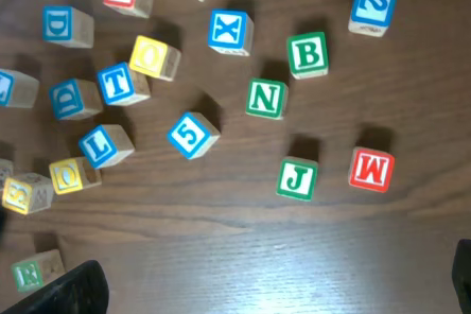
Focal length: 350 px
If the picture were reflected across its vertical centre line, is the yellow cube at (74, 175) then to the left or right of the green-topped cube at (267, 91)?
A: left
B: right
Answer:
B
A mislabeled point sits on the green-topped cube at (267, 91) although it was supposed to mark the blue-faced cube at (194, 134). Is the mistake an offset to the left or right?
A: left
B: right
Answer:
B
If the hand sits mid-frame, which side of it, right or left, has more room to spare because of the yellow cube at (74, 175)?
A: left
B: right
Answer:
B
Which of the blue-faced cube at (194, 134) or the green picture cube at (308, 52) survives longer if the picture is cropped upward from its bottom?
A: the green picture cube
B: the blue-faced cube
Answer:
A
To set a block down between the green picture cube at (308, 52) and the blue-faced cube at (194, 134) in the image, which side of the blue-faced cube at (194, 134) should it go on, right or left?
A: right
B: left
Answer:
A
